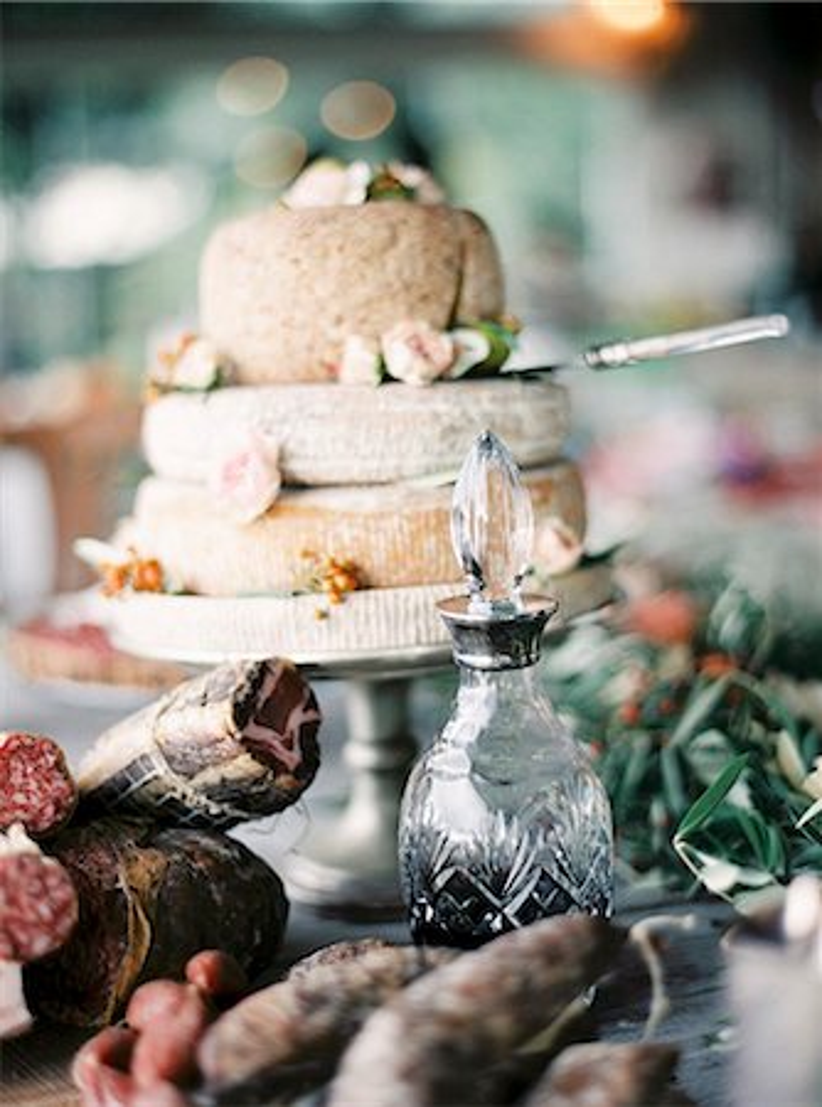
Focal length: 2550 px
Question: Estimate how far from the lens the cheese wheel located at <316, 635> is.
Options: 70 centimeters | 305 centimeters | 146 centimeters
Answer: 146 centimeters

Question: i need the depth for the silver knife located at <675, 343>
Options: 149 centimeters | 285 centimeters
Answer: 149 centimeters

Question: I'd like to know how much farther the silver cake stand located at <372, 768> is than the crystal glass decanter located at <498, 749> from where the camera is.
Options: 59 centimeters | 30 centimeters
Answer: 30 centimeters

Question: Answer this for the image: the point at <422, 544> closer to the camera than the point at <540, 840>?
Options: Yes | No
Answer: No

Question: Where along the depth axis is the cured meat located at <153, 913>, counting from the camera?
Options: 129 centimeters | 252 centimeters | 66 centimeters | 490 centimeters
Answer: 129 centimeters

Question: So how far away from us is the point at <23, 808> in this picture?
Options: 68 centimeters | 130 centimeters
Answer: 130 centimeters

